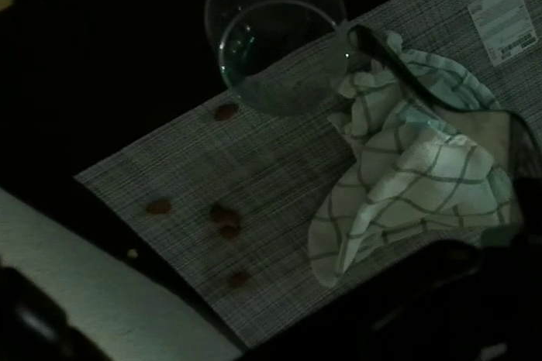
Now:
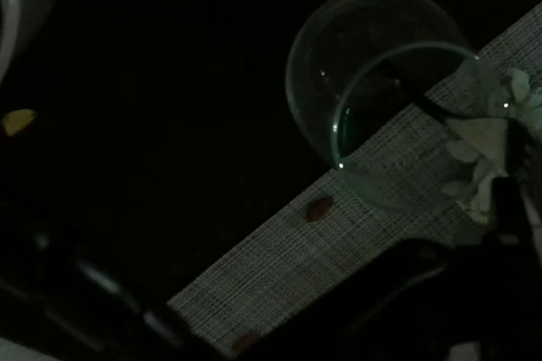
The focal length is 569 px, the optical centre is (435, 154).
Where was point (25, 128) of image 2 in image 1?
[5, 10]
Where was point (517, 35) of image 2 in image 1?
[397, 6]
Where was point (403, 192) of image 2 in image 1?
[295, 111]
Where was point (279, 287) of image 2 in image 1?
[189, 168]
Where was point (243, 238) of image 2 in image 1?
[164, 124]
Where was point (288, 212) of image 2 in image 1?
[201, 110]
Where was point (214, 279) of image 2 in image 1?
[138, 151]
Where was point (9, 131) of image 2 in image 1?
out of view
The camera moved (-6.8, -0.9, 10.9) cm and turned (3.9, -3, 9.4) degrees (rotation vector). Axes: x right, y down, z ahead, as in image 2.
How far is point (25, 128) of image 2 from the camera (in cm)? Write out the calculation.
In image 1: (5, 10)
Lens distortion: small
With the camera's turn undone = (5, 10) rotated by (-3.9, 3, -9.4) degrees = (41, 121)
Shift in x = 41 - 25 = 16 px
Pixels from centre = 41 - 435 = -394 px
Depth = (focal length · move right - pixels from centre · move ahead) / shift = (569 · (-6.8) - (-394) · 10.9) / 16 = (-3869.2 - (-4294.6)) / 16 = 425.4 / 16 = 26.6 cm
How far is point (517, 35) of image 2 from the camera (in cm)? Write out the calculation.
In image 1: (397, 6)
Lens distortion: small
With the camera's turn undone = (397, 6) rotated by (-3.9, 3, -9.4) degrees = (407, 53)
Shift in x = 407 - 517 = -110 px
Pixels from centre = 407 - 435 = -28 px
Depth = (focal length · move right - pixels from centre · move ahead) / shift = (569 · (-6.8) - (-28) · 10.9) / (-110) = (-3869.2 - (-305.2)) / (-110) = -3564 / (-110) = 32.4 cm
